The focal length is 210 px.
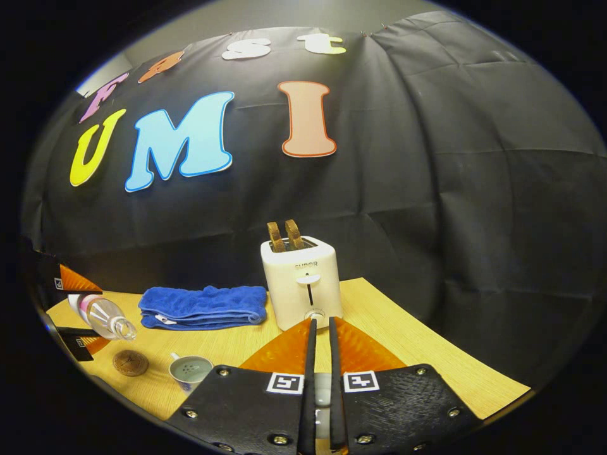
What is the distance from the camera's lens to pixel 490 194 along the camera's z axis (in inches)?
11.92

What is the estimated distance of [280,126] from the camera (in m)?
0.518

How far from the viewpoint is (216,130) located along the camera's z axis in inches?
18.61

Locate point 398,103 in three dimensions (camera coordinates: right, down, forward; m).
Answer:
(0.297, -0.462, 0.490)

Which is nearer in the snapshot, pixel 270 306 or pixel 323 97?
pixel 270 306

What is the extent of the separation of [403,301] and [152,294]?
720 millimetres

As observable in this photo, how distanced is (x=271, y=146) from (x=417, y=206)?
44.3 cm

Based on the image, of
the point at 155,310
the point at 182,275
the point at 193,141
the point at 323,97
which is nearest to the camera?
the point at 155,310

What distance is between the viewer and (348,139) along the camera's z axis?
0.568m

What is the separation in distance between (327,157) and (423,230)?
1.182ft

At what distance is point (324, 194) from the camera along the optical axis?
1.860 feet

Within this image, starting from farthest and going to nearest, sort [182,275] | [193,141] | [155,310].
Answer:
[182,275] → [193,141] → [155,310]

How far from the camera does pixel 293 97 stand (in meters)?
0.515

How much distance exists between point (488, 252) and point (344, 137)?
54.1cm

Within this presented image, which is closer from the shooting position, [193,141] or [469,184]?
[469,184]

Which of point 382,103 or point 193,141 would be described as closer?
point 193,141

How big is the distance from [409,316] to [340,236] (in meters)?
0.330

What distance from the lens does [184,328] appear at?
1.060 ft

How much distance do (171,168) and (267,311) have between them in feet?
1.619

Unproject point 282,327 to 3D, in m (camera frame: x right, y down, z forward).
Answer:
(-0.042, 0.205, 0.328)

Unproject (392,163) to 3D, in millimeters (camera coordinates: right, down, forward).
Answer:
(257, -215, 528)

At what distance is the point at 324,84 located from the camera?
53.5 cm

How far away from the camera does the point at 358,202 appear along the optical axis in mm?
583
